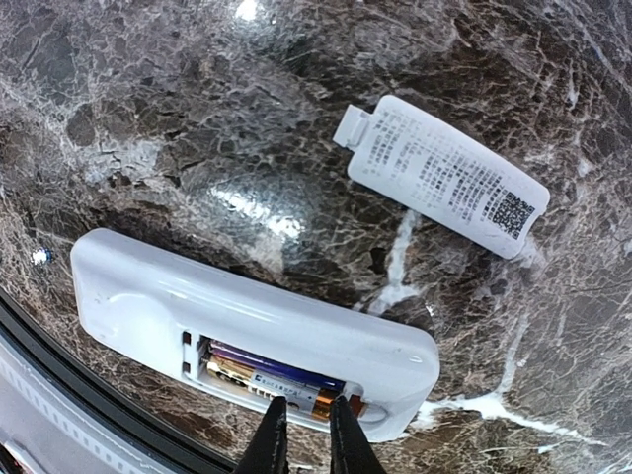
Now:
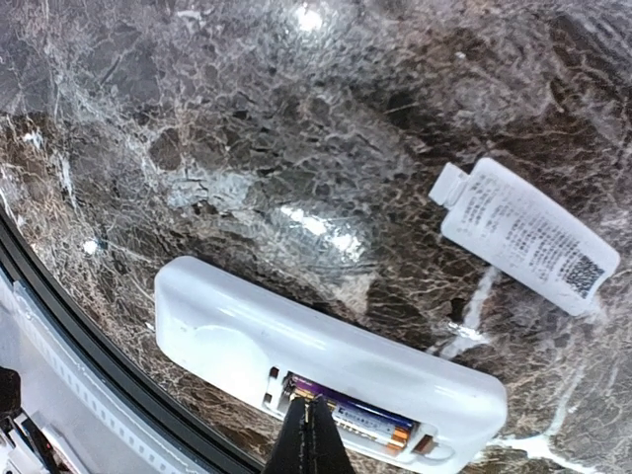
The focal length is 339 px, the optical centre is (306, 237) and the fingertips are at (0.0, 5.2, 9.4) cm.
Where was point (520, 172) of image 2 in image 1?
[428, 109]
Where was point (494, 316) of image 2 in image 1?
[419, 265]
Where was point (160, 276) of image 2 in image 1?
[74, 249]
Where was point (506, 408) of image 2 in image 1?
[438, 361]
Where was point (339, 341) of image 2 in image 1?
[247, 298]
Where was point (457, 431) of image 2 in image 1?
[385, 388]
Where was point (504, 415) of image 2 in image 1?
[437, 368]
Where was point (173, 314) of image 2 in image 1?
[87, 287]
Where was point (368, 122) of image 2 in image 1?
[268, 74]
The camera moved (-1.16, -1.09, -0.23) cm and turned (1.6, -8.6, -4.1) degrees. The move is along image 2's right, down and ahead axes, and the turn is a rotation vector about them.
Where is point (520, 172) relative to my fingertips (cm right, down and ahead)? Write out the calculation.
Match in image 1: (428, 109)
Lens distortion: significant, but it mostly cancels in the depth
Without the rotation = (428, 109) rotated by (-1.6, 8.6, 4.1) degrees = (497, 122)
Disparity in y = 122 − 172 = -50 px
Pixels from centre = 122 − 237 = -115 px
Depth = (focal length × move down − pixels from centre × move ahead) ÷ disparity = (339 × (-1.09) − (-115) × (-0.23)) ÷ (-50) = (-369.51 − 26.45) ÷ (-50) = -395.96 ÷ (-50) = 7.9 cm
Right of the camera ≈ 5.9 cm
Down from the camera ≈ -1.8 cm
Offset = (right, down, depth) − fingertips = (5.9, -1.8, 7.9) − (0.0, 5.2, 9.4) = (5.9, -7.0, -1.5) cm
Between the fingers? no
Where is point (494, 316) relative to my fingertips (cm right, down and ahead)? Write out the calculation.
Match in image 1: (419, 265)
Lens distortion: too large to triangulate
Depth by eye ≈ 9.2 cm
Right of the camera ≈ 5.8 cm
Down from the camera ≈ 2.4 cm
Offset = (right, down, depth) − fingertips = (5.8, 2.4, 9.2) − (0.0, 5.2, 9.4) = (5.8, -2.8, -0.2) cm
Between the fingers? no
